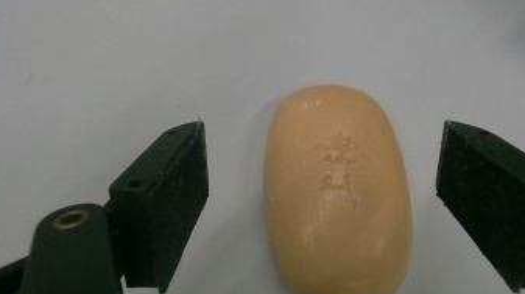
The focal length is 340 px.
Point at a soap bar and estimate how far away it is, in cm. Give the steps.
Position in the image: (335, 185)
Endpoints: (265, 195), (407, 195)
Size in the image = 407 - 265 = 142 px
Real size ≈ 5.5 cm
Depth = focal length × real size / size in the image = 340 × 5.5 / 142 = 13.2 cm
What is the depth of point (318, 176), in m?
0.13
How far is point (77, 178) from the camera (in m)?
0.15
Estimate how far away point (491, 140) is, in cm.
8.4
